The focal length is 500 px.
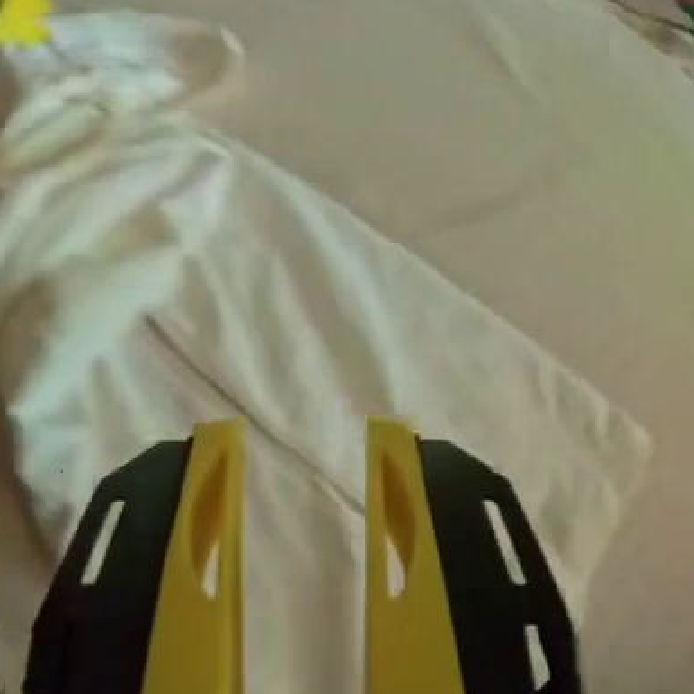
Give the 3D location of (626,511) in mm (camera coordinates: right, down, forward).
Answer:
(197, 106, 310)

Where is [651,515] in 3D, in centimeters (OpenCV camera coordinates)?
(22.2, 11.1, 31.4)

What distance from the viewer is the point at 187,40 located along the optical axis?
1.285ft

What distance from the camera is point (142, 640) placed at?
0.06m

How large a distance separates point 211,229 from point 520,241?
0.23 metres

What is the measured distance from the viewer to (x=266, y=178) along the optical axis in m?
0.35

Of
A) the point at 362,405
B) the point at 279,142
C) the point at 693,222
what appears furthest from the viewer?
the point at 693,222

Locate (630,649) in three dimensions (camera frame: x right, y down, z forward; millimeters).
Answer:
(197, 192, 269)

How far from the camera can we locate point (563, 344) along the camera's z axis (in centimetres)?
35.2

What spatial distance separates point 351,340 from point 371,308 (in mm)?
28

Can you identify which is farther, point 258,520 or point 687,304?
point 687,304

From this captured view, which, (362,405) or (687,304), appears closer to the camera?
(362,405)

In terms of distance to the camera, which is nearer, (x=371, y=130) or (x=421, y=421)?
(x=421, y=421)

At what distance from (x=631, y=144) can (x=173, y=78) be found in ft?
1.51

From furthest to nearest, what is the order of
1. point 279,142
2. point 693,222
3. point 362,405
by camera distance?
point 693,222 → point 279,142 → point 362,405

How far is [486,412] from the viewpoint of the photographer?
0.31 m

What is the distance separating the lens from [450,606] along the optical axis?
69mm

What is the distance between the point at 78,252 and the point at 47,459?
128mm

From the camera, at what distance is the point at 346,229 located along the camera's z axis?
345 millimetres

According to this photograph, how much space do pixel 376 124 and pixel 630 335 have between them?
10.31 inches

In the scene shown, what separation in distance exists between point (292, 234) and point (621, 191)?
333 millimetres

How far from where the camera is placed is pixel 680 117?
0.56 meters

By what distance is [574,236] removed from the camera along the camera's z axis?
0.40 m
